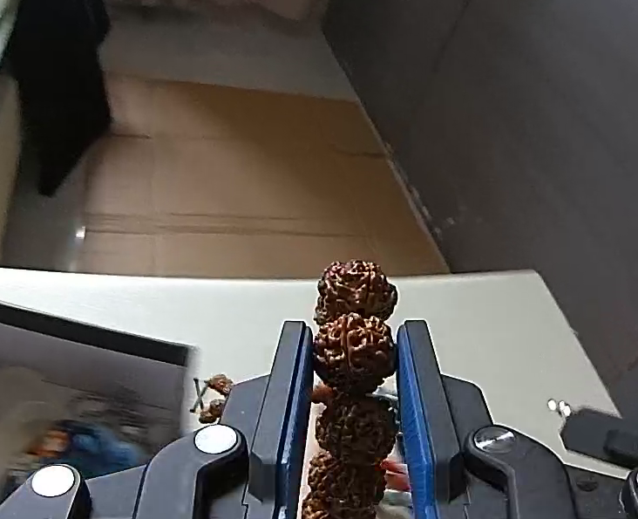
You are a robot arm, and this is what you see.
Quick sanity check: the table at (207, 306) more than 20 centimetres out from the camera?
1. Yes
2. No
1. Yes
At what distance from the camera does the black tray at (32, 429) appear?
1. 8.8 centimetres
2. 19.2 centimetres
2. 19.2 centimetres
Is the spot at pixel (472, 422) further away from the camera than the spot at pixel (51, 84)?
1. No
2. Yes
1. No
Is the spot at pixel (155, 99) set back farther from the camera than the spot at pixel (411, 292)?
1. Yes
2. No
1. Yes
